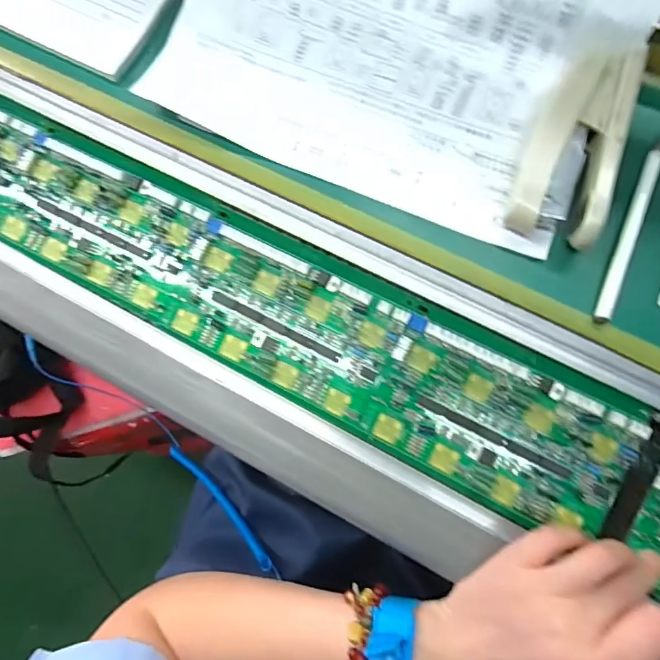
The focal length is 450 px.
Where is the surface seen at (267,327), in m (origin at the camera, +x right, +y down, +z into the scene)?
(-0.043, -0.001, 0.302)

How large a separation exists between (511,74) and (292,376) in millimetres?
247

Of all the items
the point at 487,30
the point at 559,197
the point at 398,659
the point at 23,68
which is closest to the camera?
the point at 398,659

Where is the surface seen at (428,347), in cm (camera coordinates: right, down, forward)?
(6.4, 1.2, 29.5)

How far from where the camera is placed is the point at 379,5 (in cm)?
30.8

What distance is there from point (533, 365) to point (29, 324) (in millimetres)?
342

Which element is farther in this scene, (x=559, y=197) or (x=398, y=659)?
(x=559, y=197)

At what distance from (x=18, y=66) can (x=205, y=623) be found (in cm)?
42.4

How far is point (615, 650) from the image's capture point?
210 mm

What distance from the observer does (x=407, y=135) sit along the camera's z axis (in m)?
0.30

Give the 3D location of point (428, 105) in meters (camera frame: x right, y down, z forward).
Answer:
(0.066, -0.151, 0.307)

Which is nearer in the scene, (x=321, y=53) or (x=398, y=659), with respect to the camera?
(x=398, y=659)

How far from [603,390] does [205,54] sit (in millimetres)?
345

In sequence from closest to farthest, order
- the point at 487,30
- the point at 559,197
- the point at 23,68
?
1. the point at 559,197
2. the point at 487,30
3. the point at 23,68

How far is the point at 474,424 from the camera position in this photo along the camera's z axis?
0.29 metres

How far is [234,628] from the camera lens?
285 millimetres

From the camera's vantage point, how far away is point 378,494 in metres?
0.28

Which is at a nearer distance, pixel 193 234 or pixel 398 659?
pixel 398 659

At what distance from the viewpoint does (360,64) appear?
312mm

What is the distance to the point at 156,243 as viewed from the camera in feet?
1.05

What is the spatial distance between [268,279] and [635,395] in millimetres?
242

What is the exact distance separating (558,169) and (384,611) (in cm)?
28.3

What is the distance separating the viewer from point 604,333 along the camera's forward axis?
272mm
